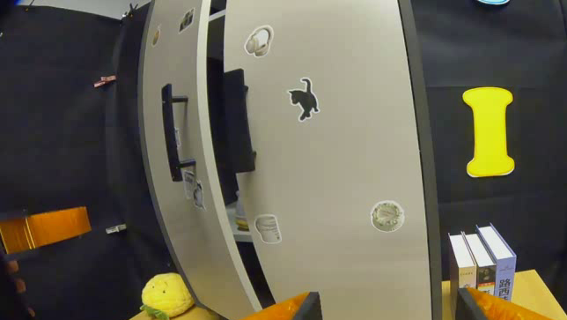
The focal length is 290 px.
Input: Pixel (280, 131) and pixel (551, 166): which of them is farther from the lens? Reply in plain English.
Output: Pixel (551, 166) is more distant.
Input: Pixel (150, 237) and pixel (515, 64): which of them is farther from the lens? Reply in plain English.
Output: Pixel (150, 237) is more distant.
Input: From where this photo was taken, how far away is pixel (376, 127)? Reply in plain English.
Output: Somewhere near 32.8 cm.
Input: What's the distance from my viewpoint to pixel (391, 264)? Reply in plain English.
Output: Its depth is about 34.6 cm.
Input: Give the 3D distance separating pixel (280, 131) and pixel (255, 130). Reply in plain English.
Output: Roughly 3.4 cm in a straight line.
